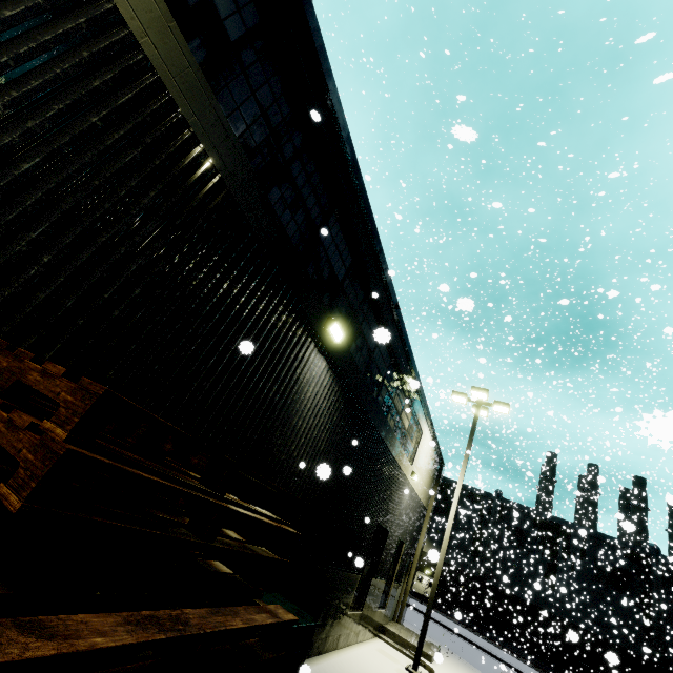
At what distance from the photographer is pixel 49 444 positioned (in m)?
1.17

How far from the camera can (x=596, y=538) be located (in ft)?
141

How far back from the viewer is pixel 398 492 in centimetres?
1230

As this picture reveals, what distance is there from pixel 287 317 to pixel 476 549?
5383 centimetres

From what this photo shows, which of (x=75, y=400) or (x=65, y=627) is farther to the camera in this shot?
(x=75, y=400)

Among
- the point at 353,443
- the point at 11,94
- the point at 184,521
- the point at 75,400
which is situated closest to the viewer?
the point at 75,400

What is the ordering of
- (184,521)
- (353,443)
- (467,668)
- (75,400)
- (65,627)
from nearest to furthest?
(65,627) < (75,400) < (184,521) < (353,443) < (467,668)

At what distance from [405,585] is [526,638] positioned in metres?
39.0

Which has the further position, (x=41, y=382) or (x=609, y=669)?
(x=609, y=669)

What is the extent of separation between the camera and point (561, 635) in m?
38.8

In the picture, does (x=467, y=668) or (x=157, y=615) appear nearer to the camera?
(x=157, y=615)

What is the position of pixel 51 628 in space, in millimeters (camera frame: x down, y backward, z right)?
(873, -1007, -854)

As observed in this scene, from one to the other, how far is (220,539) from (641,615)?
5877 centimetres

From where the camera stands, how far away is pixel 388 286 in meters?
8.22

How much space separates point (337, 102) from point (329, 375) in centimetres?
466

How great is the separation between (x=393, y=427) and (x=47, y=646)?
1079 centimetres

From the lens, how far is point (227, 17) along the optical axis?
3766 millimetres

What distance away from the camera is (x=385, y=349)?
9.42m

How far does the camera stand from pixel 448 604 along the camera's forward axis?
44.0 m

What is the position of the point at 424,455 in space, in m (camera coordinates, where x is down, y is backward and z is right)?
(5.35, -15.07, 3.93)

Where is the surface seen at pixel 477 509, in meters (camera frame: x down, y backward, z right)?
(25.22, -49.06, 20.62)

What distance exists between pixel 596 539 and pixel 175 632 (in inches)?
2327

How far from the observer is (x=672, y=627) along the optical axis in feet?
120
